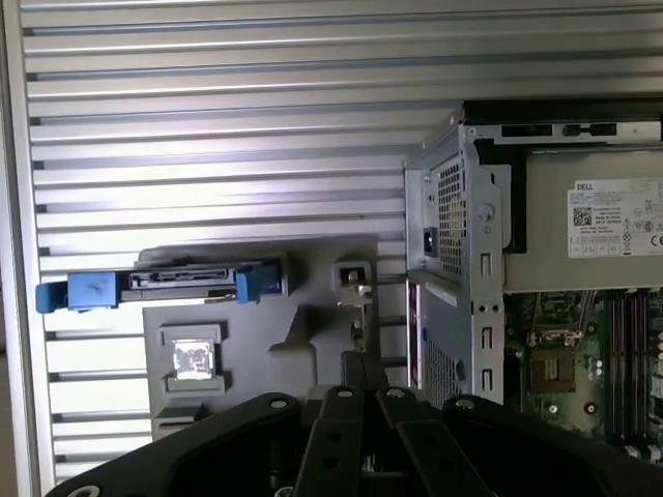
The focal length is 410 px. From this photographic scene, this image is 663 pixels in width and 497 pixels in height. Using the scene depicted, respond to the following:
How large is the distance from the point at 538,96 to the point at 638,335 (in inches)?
9.28

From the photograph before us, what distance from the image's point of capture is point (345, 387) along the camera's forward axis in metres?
0.122

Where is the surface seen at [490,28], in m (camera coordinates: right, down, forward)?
(0.143, -0.204, 0.367)

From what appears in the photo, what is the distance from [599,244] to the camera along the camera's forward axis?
0.736 feet

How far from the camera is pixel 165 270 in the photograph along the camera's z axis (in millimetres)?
228

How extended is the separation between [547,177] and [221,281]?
0.613 feet

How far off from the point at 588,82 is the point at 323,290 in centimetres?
30.8

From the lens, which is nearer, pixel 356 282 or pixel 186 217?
pixel 356 282

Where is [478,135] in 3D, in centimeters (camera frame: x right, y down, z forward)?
(7.5, -6.1, 21.0)

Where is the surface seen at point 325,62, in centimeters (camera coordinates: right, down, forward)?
(-0.6, -17.2, 36.8)

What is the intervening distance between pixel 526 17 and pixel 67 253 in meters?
0.473

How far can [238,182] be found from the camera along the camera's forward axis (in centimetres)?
37.3

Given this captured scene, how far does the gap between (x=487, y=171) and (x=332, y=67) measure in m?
0.220

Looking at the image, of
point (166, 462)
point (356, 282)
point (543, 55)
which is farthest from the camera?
point (543, 55)

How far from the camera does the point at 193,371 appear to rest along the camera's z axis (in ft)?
1.186

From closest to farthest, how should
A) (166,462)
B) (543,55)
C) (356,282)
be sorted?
1. (166,462)
2. (356,282)
3. (543,55)

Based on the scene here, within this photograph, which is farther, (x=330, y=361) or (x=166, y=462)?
(x=330, y=361)

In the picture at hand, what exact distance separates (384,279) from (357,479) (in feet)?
1.010

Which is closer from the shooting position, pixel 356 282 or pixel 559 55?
pixel 356 282

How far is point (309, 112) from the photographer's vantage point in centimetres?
37.0

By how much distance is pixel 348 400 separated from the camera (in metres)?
0.111

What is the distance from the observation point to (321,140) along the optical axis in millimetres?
372

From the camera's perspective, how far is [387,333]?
0.381m
